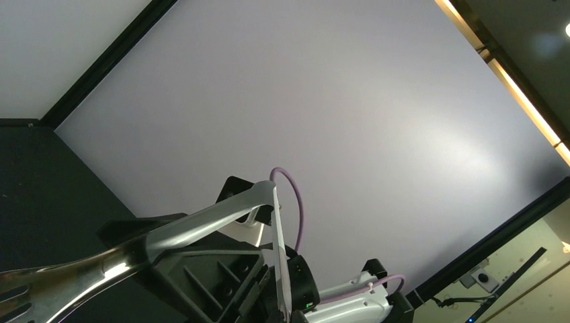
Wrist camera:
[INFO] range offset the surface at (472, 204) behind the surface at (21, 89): 13 centimeters
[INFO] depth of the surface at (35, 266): 48 centimeters
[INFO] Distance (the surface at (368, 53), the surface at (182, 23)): 47 centimeters
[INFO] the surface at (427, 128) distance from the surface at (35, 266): 86 centimeters
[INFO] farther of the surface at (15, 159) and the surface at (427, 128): the surface at (427, 128)
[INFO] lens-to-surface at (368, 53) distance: 72 centimeters
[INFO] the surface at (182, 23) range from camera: 73 centimeters
